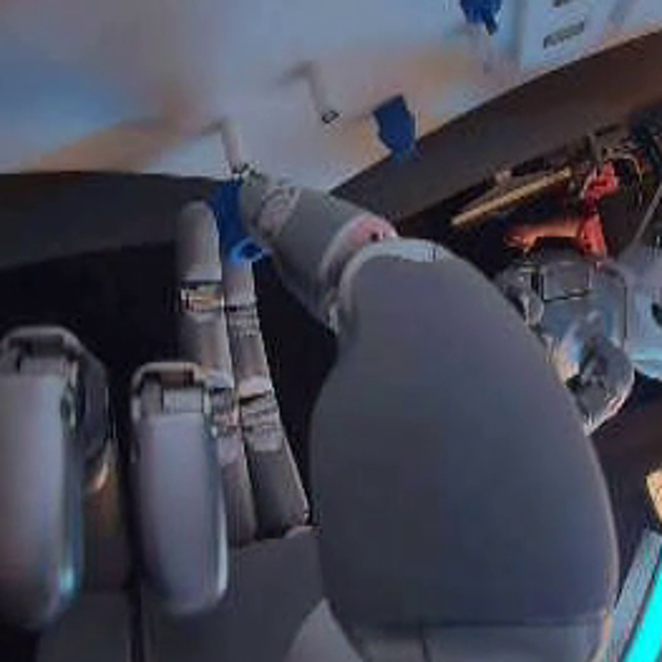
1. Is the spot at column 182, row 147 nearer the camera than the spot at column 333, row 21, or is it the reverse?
The spot at column 333, row 21
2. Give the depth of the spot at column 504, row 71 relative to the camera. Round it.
About 0.17m
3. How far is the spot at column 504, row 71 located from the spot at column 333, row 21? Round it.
About 0.13m
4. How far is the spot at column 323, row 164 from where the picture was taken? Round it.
About 0.22m
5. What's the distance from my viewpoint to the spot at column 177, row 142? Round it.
About 0.13m
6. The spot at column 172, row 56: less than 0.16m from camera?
Yes
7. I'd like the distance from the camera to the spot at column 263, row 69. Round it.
About 0.11m
